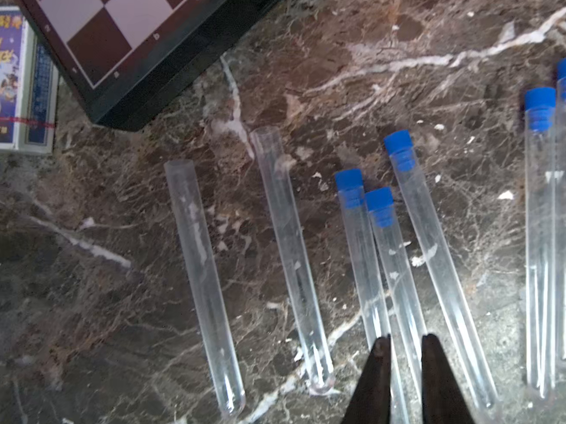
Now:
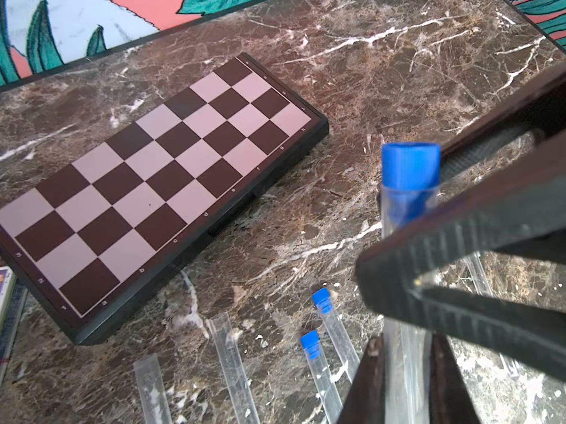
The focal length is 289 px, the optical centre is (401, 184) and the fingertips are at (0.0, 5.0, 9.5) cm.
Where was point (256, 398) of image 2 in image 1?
[309, 251]
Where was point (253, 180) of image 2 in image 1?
out of view
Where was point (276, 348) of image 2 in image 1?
[338, 196]
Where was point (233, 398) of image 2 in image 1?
[280, 243]
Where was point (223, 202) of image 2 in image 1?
out of view
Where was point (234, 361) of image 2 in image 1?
[284, 197]
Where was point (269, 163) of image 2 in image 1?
out of view
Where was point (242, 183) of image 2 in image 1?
out of view
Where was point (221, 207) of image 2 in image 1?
out of view
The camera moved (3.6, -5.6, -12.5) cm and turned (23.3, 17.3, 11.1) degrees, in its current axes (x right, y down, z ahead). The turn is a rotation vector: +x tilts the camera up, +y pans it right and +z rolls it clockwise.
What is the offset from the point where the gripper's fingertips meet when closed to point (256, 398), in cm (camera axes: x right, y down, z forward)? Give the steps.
Same point in image 1: (309, 251)
Lens distortion: small, but non-square pixels can throw off triangulation
Estimated depth ~ 24.9 cm
Right of the camera ~ -12.5 cm
Down from the camera ~ 17.4 cm
Offset = (right, down, depth) - fingertips = (-12.5, 17.4, 24.9) - (0.0, 5.0, 9.5) = (-12.5, 12.4, 15.4) cm
Between the fingers? no
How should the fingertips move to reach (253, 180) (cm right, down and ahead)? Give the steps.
Same point in image 1: out of view, so can't triangulate
Estimated depth ~ 30.0 cm
Right of the camera = (x - centre x) * depth / focal length = (253 - 401) * 30.0 / 289 = -15.4 cm
Down from the camera = (y - centre y) * depth / focal length = (180 - 184) * 30.0 / 289 = -0.4 cm
Offset = (right, down, depth) - fingertips = (-15.4, -0.4, 30.0) - (0.0, 5.0, 9.5) = (-15.4, -5.4, 20.5) cm
Between the fingers? no
